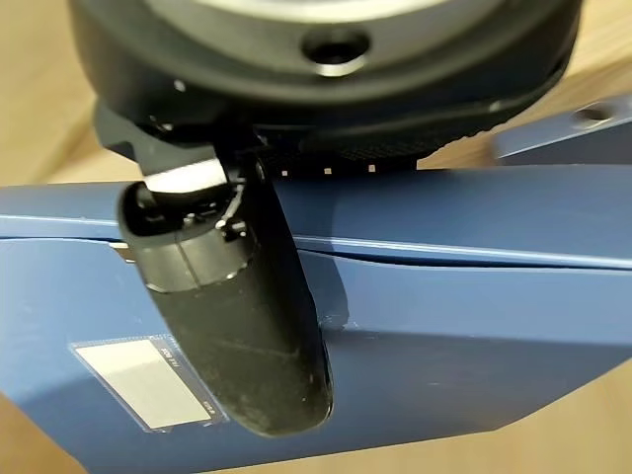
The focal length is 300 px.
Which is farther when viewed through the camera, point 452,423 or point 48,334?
point 452,423

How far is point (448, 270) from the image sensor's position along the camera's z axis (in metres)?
0.083

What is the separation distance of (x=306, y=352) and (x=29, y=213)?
0.091 meters

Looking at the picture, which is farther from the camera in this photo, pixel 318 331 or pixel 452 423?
pixel 452 423

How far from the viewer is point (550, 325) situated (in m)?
0.096

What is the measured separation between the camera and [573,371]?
4.65 inches

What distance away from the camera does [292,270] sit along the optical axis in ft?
0.228

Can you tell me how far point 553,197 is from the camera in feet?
0.294

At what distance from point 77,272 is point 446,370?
13.7 centimetres

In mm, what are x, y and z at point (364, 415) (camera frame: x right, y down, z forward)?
(25, 86, 152)

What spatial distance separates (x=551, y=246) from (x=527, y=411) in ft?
0.368

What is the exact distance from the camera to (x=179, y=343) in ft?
0.212

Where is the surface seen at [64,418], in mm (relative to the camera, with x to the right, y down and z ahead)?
(-142, 98, 169)

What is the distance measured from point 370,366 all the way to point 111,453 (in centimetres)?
20.8

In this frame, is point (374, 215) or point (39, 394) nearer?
point (374, 215)

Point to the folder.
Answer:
(444, 297)

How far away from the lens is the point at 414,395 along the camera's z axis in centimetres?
13.8

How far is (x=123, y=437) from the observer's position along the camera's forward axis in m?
0.185
